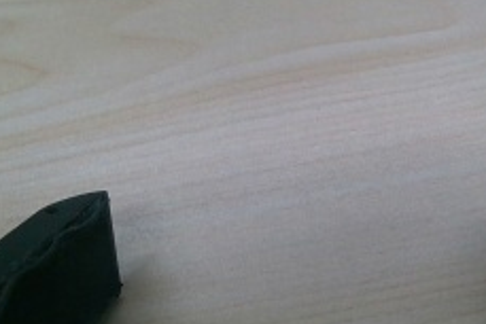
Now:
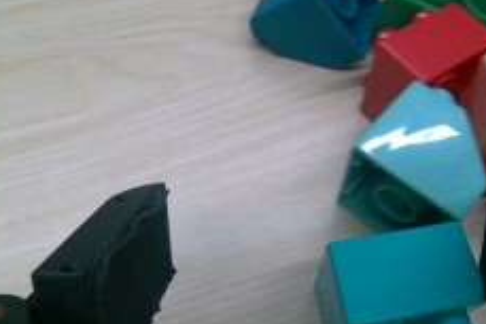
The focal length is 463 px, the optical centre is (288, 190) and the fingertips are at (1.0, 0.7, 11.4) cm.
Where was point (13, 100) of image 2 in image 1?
[363, 8]
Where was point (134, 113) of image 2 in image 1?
out of view
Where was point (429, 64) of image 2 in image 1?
out of view
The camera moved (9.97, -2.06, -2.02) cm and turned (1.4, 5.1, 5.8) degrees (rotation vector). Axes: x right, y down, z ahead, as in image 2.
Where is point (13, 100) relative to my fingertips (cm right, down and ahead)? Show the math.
Same point in image 1: (363, 8)
Lens distortion: small
Corrected for the turn = (363, 8) rotated by (-1.4, -5.1, -5.8) degrees = (303, 18)
Shift in x = 303 - 13 = 290 px
Pixels from centre = 303 - 288 = 15 px
Depth = (focal length * move right - pixels from centre * move ahead) / shift = (463 * 9.97 - 15 * (-2.02)) / 290 = (4616.11 - (-30.3)) / 290 = 4646.41 / 290 = 16.0 cm
Right of the camera = (x - centre x) * depth / focal length = (13 - 288) * 16.0 / 463 = -9.5 cm
Down from the camera = (y - centre y) * depth / focal length = (100 - 190) * 16.0 / 463 = -3.1 cm
Offset = (right, down, depth) - fingertips = (-9.5, -3.1, 16.0) - (1.0, 0.7, 11.4) = (-10.5, -3.8, 4.6) cm
Between the fingers? no
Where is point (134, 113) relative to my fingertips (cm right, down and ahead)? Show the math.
Same point in image 1: out of view, so can't triangulate
Estimated depth ~ 15.8 cm
Right of the camera = (x - centre x) * depth / focal length = (134 - 288) * 15.8 / 463 = -5.3 cm
Down from the camera = (y - centre y) * depth / focal length = (113 - 190) * 15.8 / 463 = -2.6 cm
Offset = (right, down, depth) - fingertips = (-5.3, -2.6, 15.8) - (1.0, 0.7, 11.4) = (-6.3, -3.3, 4.4) cm
Between the fingers? no
